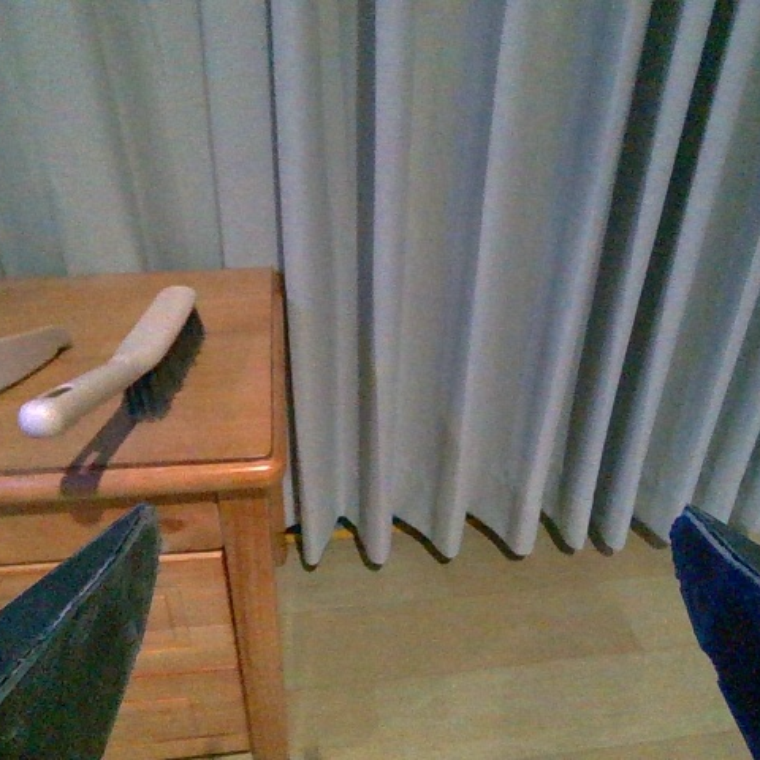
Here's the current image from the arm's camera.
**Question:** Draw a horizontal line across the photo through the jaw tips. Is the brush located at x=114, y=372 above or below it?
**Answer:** above

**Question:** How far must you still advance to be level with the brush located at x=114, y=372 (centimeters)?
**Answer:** around 30.4 centimeters

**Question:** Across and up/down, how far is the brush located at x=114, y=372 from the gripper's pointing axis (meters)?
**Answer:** left 0.178 meters, then down 0.139 meters

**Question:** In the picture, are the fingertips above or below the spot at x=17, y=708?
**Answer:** above

